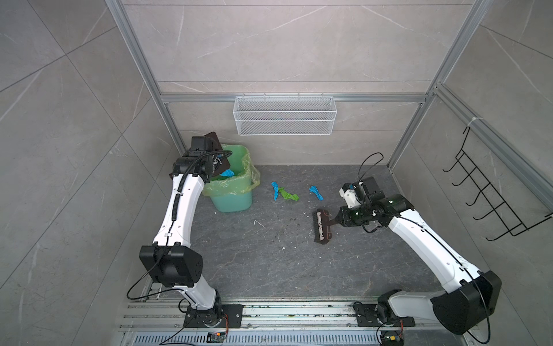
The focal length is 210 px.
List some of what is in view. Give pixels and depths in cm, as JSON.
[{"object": "blue paper scrap", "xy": [313, 189], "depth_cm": 110.7}, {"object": "white wire mesh basket", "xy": [252, 116], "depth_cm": 91.3}, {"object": "lime green paper scrap", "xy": [293, 196], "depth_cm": 106.9}]
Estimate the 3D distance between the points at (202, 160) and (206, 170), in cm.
3.0
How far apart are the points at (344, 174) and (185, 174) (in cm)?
91.1
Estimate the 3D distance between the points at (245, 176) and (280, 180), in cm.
36.2
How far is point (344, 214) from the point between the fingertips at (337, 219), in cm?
10.9
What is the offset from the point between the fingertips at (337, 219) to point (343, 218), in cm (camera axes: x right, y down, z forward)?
-1.2, -2.2, -10.7
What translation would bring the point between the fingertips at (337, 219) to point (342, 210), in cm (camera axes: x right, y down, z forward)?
-1.1, -4.7, -10.1
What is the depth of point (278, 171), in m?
1.21
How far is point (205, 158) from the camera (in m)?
0.60
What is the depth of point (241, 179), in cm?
83.3
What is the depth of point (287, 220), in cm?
100.6
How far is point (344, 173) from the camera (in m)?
1.21
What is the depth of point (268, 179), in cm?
118.1
